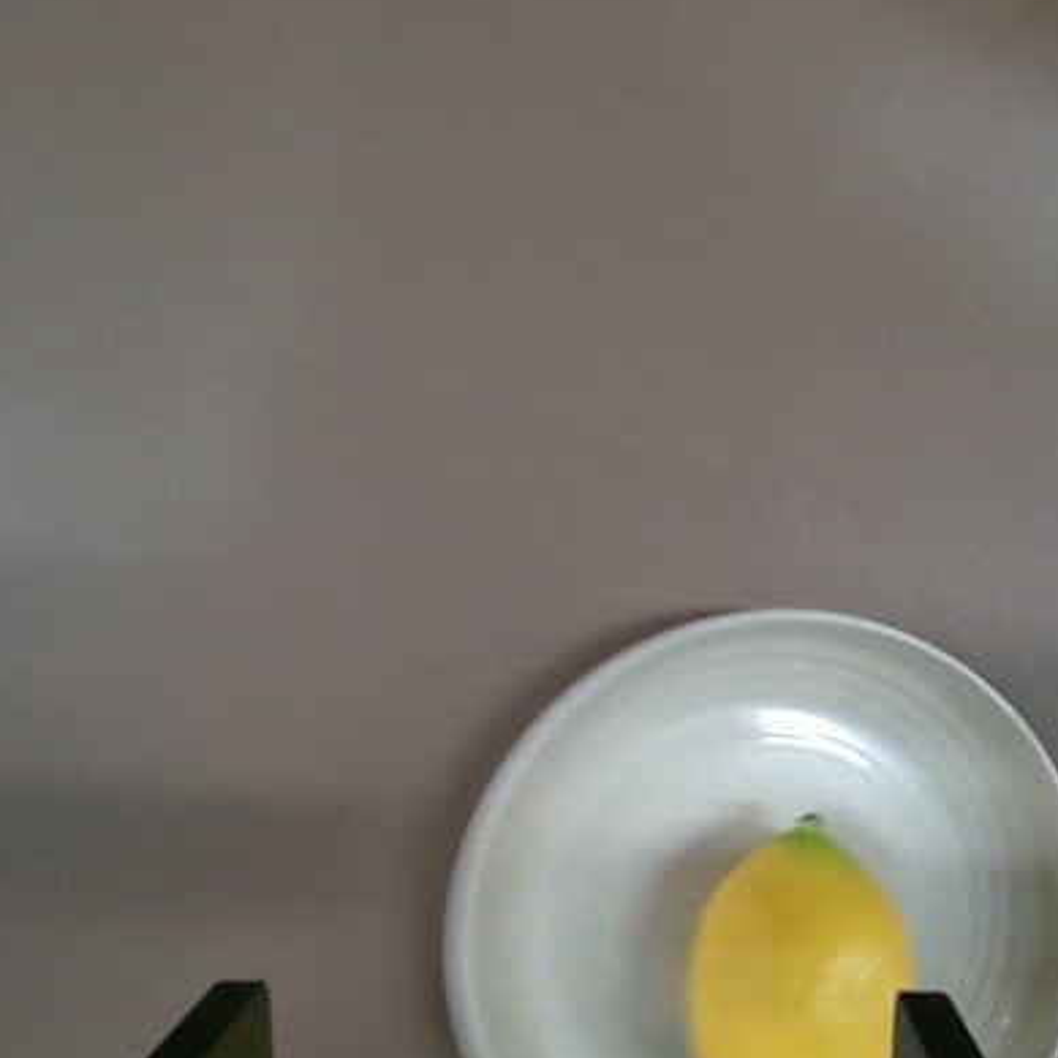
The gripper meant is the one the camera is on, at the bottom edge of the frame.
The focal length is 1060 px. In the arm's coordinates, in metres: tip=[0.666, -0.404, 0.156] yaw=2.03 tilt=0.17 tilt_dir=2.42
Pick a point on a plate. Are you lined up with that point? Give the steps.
Plate: pixel (586, 849)
Going straight down, the gripper lands at: (538, 842)
Error right in the image ≈ 0.013 m
Error up in the image ≈ -0.004 m
Image right, in the arm's axes = (cos(yaw), sin(yaw)) = (cos(2.03), sin(2.03)) = (-0.443, 0.896)
Image up, in the arm's axes = (-sin(yaw), cos(yaw)) = (-0.896, -0.443)
Move = error right × image right + error up × image up = 0.013 × (-0.443, 0.896) + (-0.004) × (-0.896, -0.443) = (-0.002, 0.013) m
Target = tip + move = (0.666, -0.404) + (-0.002, 0.013) = (0.664, -0.391) m
Distance to move = √((-0.002)² + 0.013²) = 0.013 m
Lined up (within 0.02 m)? 0.013 < 0.02, so yes
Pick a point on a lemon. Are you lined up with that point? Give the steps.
Lemon: pixel (800, 983)
Going straight down, the gripper lands at: (538, 842)
Error right in the image ≈ 0.066 m
Error up in the image ≈ -0.031 m
Image right, in the arm's axes = (cos(yaw), sin(yaw)) = (cos(2.03), sin(2.03)) = (-0.443, 0.896)
Image up, in the arm's axes = (-sin(yaw), cos(yaw)) = (-0.896, -0.443)
Move = error right × image right + error up × image up = 0.066 × (-0.443, 0.896) + (-0.031) × (-0.896, -0.443) = (-0.001, 0.073) m
Target = tip + move = (0.666, -0.404) + (-0.001, 0.073) = (0.665, -0.331) m
Distance to move = √((-0.001)² + 0.073²) = 0.073 m
Lined up (within 0.02 m)? 0.073 ≥ 0.02, so no
